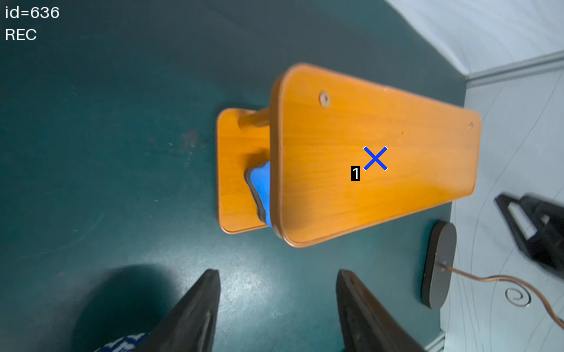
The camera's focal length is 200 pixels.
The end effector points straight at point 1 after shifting seven centimetres to the right and three centimetres up.
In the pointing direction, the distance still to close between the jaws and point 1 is seven centimetres.
